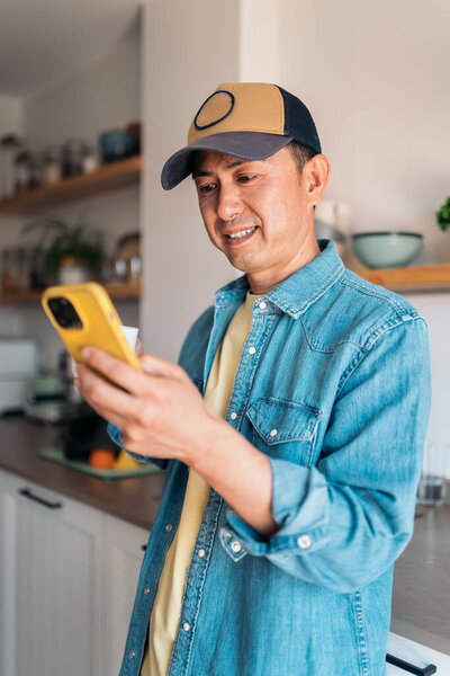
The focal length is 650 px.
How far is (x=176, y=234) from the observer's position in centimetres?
225

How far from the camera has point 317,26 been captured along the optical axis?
1.98 metres

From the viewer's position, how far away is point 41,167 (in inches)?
123

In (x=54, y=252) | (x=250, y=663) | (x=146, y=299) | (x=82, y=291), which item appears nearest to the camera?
(x=82, y=291)

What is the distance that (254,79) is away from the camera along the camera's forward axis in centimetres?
204

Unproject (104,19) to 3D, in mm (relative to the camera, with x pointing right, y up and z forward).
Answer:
(-477, 1253, 2547)

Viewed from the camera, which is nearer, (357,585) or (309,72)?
(357,585)

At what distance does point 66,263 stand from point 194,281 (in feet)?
3.14

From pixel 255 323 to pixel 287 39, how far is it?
1.48 meters

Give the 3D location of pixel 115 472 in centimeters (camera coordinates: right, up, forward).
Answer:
(-32, -39, 190)

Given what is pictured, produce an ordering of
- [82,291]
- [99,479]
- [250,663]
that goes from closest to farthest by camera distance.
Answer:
[82,291], [250,663], [99,479]

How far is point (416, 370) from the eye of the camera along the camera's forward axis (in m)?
0.74

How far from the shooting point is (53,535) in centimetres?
189

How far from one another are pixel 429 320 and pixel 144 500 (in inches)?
35.0

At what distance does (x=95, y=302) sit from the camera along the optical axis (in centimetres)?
62

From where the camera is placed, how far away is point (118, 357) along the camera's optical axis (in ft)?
2.10

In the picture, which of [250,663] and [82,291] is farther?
[250,663]

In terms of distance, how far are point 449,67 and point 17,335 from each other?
2.73m

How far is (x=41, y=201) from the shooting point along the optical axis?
3.18 metres

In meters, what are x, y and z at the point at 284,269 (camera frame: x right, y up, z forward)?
(0.09, 0.10, 0.96)

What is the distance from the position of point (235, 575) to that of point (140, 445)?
296 millimetres

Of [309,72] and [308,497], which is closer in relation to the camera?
[308,497]

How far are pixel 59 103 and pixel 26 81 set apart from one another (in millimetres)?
196
